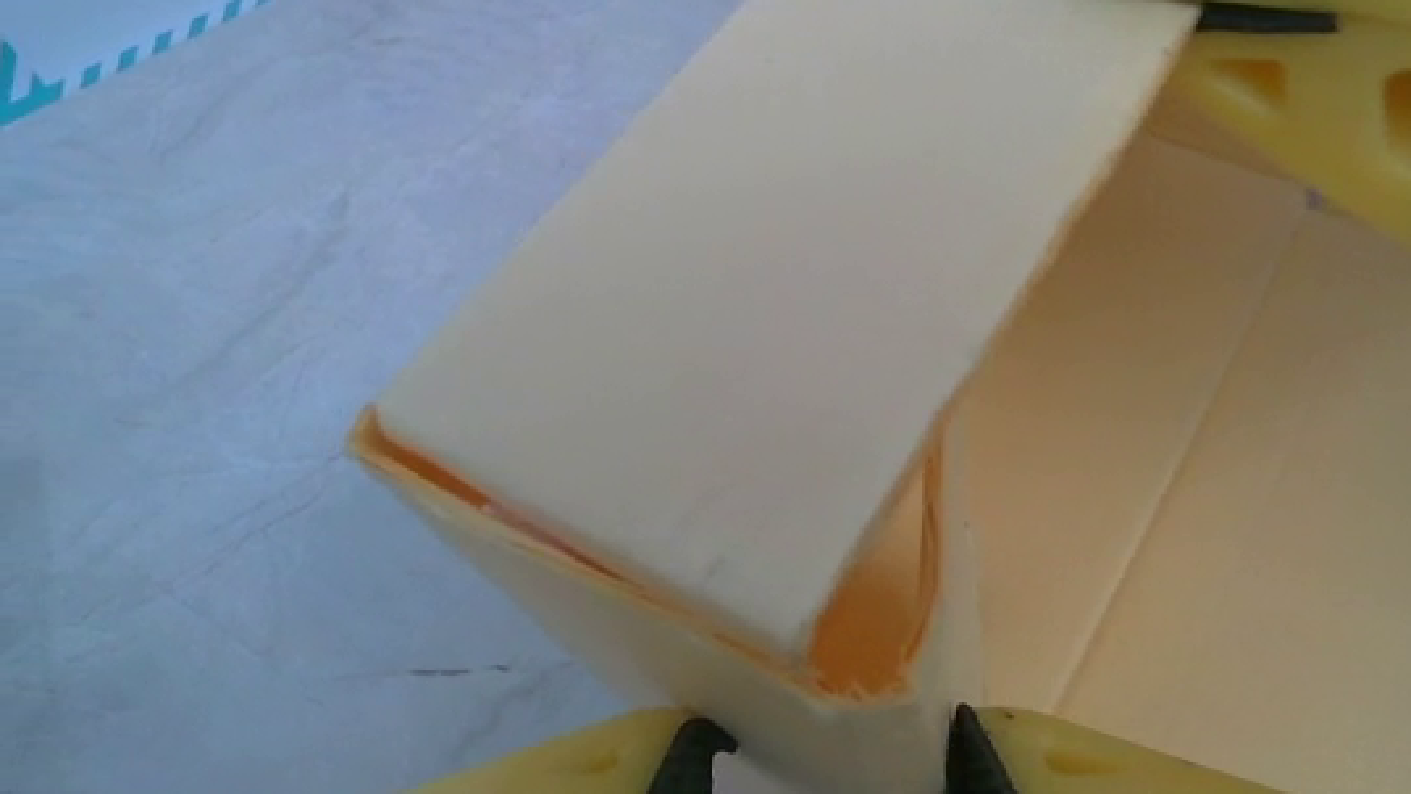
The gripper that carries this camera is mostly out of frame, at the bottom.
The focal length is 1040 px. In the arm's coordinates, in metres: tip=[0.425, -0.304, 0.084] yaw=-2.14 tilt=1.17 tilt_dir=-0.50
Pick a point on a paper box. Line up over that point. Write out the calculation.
Paper box: at (786, 343)
Going straight down, the gripper lands at: (832, 762)
Offset right in the image ≈ 0.003 m
Offset up in the image ≈ 0.012 m
Image right, in the arm's axes = (cos(yaw), sin(yaw)) = (cos(-2.14), sin(-2.14)) = (-0.539, -0.842)
Image up, in the arm's axes = (-sin(yaw), cos(yaw)) = (0.842, -0.539)
Move = offset right · image right + offset up · image up = 0.003 · (-0.539, -0.842) + 0.012 · (0.842, -0.539) = (0.008, -0.009) m
Goal = tip + move = (0.425, -0.304) + (0.008, -0.009) = (0.433, -0.313) m
Length of the move = √(0.008² + (-0.009)²) = 0.012 m
Lined up to begin with (within 0.02 m)? 0.012 < 0.02, so yes
